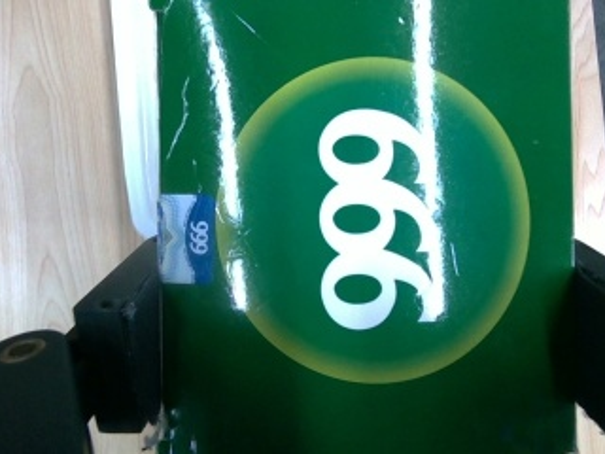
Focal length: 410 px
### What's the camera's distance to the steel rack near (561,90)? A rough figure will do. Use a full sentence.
I don't see the steel rack anywhere in the frame.

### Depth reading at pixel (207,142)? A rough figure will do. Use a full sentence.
Relative to the camera, pixel (207,142) sits at a depth of 8 cm.

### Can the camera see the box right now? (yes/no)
yes

